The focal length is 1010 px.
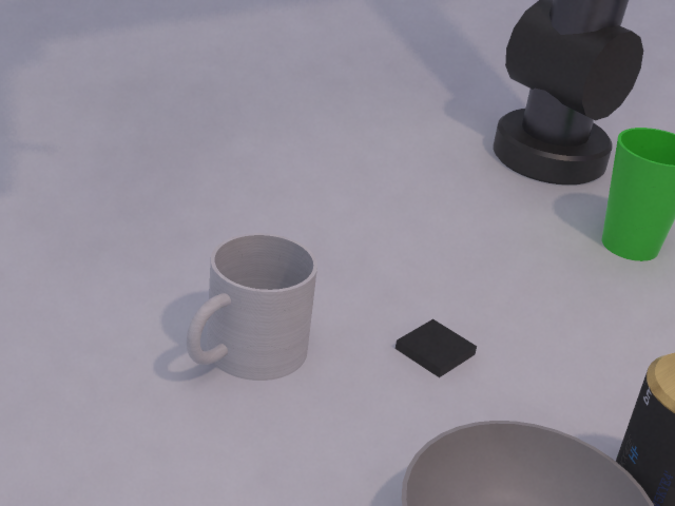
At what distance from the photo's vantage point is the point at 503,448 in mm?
685

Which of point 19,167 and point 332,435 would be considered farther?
point 19,167

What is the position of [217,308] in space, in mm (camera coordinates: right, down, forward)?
(-85, 39, 722)

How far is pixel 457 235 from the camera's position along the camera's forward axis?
0.98 metres

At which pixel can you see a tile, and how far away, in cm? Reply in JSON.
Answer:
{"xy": [436, 348], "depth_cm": 80.6}

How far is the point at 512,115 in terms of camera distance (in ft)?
3.76

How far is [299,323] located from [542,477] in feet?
0.68

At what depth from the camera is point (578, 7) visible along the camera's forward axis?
40.09 inches

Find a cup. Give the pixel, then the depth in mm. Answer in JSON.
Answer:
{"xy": [648, 190], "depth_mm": 924}

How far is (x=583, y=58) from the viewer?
39.94 inches

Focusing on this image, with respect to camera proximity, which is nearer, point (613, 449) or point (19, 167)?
point (613, 449)

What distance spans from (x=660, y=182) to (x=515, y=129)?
23.3 centimetres

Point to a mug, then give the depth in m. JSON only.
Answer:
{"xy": [256, 316], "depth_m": 0.732}

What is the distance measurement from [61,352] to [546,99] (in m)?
0.58

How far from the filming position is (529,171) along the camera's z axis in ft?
3.57

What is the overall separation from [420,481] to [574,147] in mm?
555

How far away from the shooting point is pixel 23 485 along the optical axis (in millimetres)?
652

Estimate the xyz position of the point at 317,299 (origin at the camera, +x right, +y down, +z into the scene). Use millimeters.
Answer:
(-17, 40, 861)

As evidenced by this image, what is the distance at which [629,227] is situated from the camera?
0.95 m
